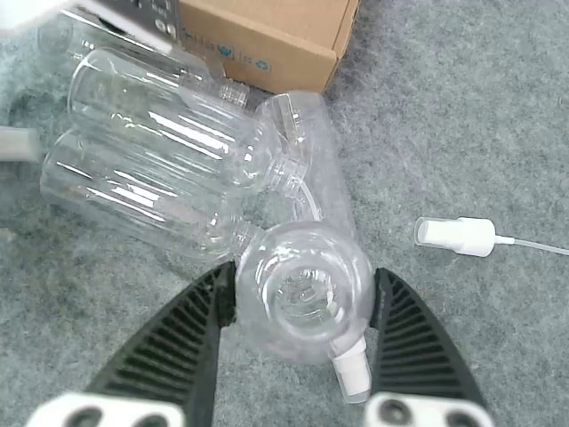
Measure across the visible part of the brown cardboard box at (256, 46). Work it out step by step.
Real span ~ 9.1 cm
Edge pixels: (188, 46), (346, 46)
Span in the image = 346 - 188 = 158 px
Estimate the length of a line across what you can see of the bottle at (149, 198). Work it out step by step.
Real span ~ 4.5 cm
Edge pixels: (135, 235), (165, 162)
Span in the image = sqrt((165 - 135)**2 + (235 - 162)**2) = 79 px
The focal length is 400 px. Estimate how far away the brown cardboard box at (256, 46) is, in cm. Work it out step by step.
Distance = focal length * real span / span in the image = 400 * 9.1 / 158 = 23.0 cm
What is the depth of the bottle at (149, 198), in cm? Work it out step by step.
Distance = focal length * real span / span in the image = 400 * 4.5 / 79 = 22.8 cm
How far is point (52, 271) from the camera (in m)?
0.21
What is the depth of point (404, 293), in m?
0.12
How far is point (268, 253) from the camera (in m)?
0.13
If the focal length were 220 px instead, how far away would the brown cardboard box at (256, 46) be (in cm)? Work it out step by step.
Distance = focal length * real span / span in the image = 220 * 9.1 / 158 = 12.7 cm
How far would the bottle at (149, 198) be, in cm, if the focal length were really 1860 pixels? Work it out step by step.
Distance = focal length * real span / span in the image = 1860 * 4.5 / 79 = 105.9 cm
